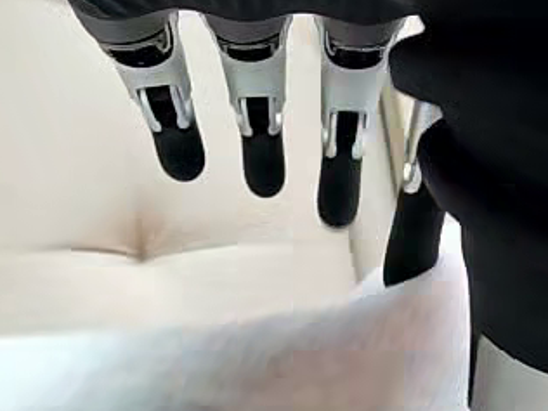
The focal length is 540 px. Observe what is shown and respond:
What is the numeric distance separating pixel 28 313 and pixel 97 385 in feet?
1.138

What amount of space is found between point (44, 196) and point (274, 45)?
1.228 feet

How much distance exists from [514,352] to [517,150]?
0.097ft

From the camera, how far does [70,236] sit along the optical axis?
45.9cm

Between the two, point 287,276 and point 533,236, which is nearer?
point 533,236

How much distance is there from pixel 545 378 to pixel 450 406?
46 millimetres

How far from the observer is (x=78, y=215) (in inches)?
18.38

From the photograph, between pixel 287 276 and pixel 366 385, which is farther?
pixel 287 276

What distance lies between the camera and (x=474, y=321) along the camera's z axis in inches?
3.03

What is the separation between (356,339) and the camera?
10.9 centimetres

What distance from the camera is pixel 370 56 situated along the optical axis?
0.444ft

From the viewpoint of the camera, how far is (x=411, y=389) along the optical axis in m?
0.109

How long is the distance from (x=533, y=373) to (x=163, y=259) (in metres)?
0.423

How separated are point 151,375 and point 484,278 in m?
0.082

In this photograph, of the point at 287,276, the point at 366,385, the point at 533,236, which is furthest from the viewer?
the point at 287,276

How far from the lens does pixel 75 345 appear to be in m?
0.125

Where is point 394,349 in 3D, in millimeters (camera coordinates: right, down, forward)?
(25, 30, 108)

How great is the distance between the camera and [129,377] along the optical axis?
0.398 feet

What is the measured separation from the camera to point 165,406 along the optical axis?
0.119 m

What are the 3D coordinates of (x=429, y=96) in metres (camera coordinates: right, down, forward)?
(0.018, -0.013, 0.066)

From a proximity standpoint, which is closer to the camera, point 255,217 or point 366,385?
point 366,385

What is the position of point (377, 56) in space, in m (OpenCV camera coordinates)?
(0.025, -0.035, 0.135)

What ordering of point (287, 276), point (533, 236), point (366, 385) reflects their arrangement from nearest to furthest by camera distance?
point (533, 236) < point (366, 385) < point (287, 276)
